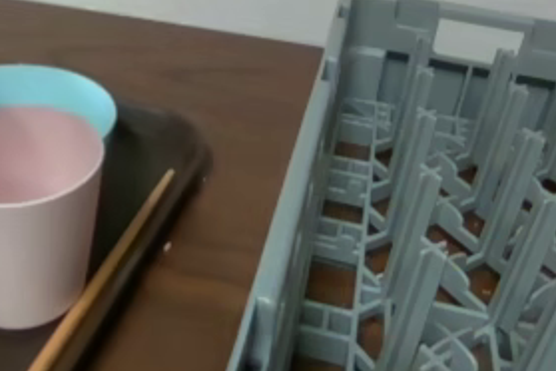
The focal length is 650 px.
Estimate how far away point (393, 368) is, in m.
0.270
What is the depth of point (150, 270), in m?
0.337
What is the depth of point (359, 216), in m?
0.385
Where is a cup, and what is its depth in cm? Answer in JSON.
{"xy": [12, 160], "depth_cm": 30.3}
